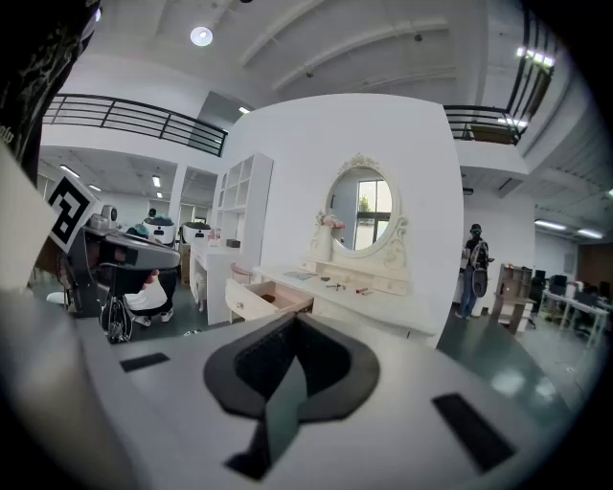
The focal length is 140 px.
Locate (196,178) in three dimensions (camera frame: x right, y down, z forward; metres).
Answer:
(-2.760, -1.791, 3.191)

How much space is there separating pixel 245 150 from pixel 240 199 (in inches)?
47.02

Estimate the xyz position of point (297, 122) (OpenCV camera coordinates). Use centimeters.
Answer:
(-2.8, -136.3, 132.8)

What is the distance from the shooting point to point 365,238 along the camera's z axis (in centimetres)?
89.1

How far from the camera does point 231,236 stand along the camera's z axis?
6.503 ft

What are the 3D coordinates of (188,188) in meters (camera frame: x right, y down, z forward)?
(-3.292, -1.688, 3.478)

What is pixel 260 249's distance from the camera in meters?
1.604

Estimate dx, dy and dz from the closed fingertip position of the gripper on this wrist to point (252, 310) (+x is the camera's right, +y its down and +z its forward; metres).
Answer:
(-0.184, 0.210, 0.431)

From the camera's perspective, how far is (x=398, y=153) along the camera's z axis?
2.354ft

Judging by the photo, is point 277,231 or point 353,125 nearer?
point 353,125

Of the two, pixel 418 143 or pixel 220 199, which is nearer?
pixel 418 143

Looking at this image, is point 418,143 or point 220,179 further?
point 220,179

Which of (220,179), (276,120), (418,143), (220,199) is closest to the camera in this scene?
(418,143)

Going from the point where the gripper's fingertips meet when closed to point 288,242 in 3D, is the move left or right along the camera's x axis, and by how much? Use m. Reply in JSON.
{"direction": "left", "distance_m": 0.097}

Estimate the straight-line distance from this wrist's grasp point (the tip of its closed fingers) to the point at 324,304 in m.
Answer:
0.545

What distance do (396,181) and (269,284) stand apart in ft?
3.240

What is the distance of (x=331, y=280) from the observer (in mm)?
802

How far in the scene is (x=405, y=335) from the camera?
0.378 metres

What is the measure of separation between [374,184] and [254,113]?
2792 mm

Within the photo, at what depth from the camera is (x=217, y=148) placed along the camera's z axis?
2.912 m

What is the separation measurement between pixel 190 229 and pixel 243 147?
1701 mm

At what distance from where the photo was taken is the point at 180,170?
2.324 m

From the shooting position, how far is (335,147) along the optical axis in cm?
101.4

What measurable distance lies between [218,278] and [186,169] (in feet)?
9.145

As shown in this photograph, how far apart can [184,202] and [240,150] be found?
2.662m

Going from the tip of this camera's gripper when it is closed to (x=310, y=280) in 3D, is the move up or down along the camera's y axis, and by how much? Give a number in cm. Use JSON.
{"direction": "down", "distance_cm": 13.9}

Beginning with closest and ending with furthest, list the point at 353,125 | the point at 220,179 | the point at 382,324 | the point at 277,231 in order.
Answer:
the point at 382,324 < the point at 353,125 < the point at 277,231 < the point at 220,179
